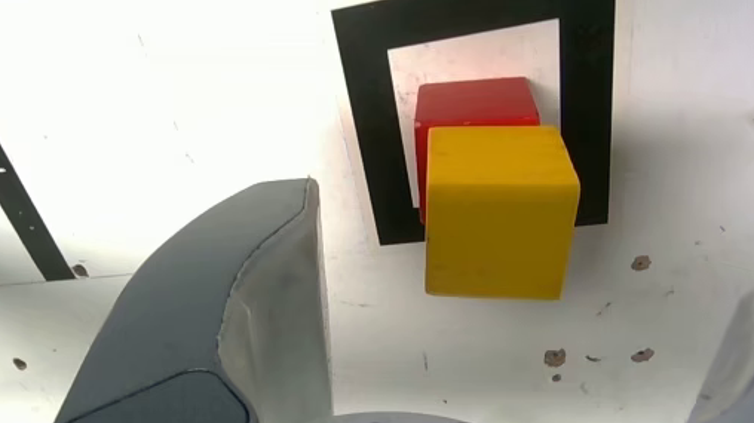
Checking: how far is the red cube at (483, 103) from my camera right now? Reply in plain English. I'd say 201 millimetres.
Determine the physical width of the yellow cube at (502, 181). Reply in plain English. I'd put it at 39 millimetres.
